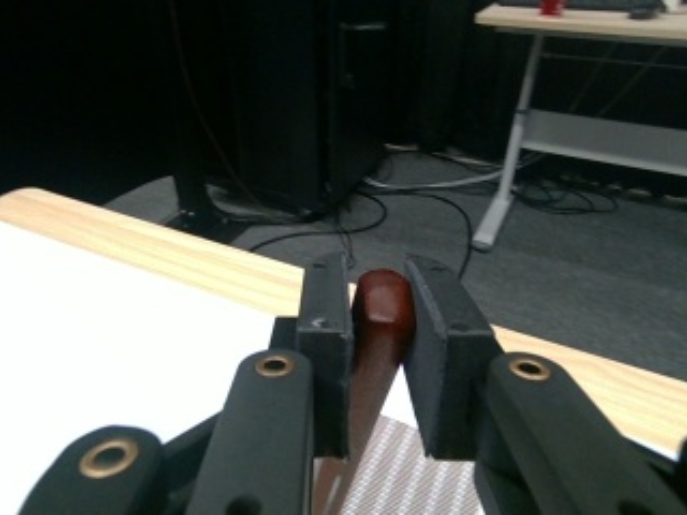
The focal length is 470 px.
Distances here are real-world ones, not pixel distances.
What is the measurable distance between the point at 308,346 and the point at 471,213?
73.51 inches

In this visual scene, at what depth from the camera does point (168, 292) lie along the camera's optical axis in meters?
0.405

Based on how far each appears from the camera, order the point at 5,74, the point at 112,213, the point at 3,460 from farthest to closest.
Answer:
the point at 5,74
the point at 112,213
the point at 3,460

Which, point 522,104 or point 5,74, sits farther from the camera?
point 522,104

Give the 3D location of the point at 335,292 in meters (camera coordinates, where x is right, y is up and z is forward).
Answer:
(-0.001, -0.007, 0.088)

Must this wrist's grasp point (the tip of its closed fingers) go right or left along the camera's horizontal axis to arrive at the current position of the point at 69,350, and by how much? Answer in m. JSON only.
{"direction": "left", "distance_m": 0.215}

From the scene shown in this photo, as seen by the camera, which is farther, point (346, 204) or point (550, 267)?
point (346, 204)

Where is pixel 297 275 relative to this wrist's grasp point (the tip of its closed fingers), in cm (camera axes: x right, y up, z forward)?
(-5.0, -1.1, 34.2)

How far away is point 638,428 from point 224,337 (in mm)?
302

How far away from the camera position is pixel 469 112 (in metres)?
2.101

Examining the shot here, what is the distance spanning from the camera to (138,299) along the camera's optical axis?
1.307 feet

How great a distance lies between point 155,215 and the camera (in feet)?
5.180

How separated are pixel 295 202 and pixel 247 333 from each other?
133.0 centimetres

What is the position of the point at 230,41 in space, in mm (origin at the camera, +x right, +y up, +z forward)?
(-334, 638, 1364)

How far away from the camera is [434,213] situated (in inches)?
73.16

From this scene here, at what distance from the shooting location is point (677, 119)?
5.637ft

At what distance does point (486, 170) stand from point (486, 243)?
24.67 inches

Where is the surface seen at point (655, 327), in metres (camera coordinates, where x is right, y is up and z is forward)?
(0.909, -0.204, 1.382)

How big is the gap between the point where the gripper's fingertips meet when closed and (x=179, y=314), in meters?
0.307

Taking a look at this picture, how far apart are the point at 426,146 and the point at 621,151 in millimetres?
818

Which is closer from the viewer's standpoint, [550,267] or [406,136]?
[550,267]

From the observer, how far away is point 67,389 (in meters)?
0.320

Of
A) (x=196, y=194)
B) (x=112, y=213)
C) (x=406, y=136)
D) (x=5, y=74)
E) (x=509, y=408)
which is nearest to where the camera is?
(x=509, y=408)

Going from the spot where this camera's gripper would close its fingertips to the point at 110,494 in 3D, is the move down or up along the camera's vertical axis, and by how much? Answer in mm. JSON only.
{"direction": "down", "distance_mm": 19}

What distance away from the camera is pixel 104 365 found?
338mm

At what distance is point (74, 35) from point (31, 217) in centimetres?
91.0

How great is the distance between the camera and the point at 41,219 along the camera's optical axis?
21.31 inches
